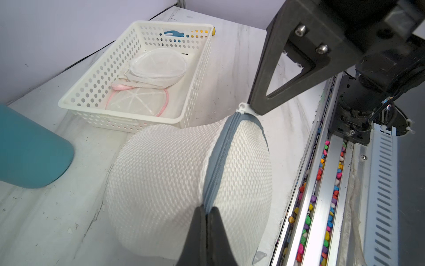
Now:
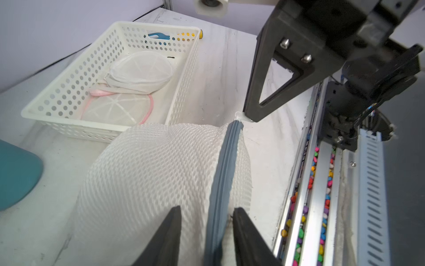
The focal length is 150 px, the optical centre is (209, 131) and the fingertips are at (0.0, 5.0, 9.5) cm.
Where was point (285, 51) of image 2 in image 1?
[299, 40]
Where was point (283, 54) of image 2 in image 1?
[296, 45]
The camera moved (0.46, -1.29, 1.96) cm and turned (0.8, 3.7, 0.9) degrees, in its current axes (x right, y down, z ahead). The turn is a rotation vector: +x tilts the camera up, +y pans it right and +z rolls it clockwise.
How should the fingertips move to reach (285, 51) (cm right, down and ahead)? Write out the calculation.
Same point in image 1: (299, 40)
Lens distortion: small
With the camera's turn undone = (299, 40) rotated by (-0.8, -3.7, -0.9) degrees = (284, 45)
Disparity in y = 45 - 51 = -6 px, too small to triangulate
Depth by eye ≈ 12.9 cm
Right of the camera ≈ 6.6 cm
Down from the camera ≈ -6.4 cm
Offset = (right, down, depth) - fingertips = (6.6, -6.4, 12.9) - (0.0, 5.0, 9.5) = (6.6, -11.4, 3.4) cm
Would the fingertips close on that exact spot? no
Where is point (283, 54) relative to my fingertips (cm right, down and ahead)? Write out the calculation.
Same point in image 1: (296, 45)
Lens distortion: small
With the camera's turn undone = (296, 45) rotated by (-0.8, -3.7, -0.9) degrees = (282, 49)
Disparity in y = 49 - 54 = -5 px, too small to triangulate
Depth by eye ≈ 13.4 cm
Right of the camera ≈ 6.7 cm
Down from the camera ≈ -6.4 cm
Offset = (right, down, depth) - fingertips = (6.7, -6.4, 13.4) - (0.0, 5.0, 9.5) = (6.7, -11.4, 3.9) cm
Would the fingertips close on that exact spot? no
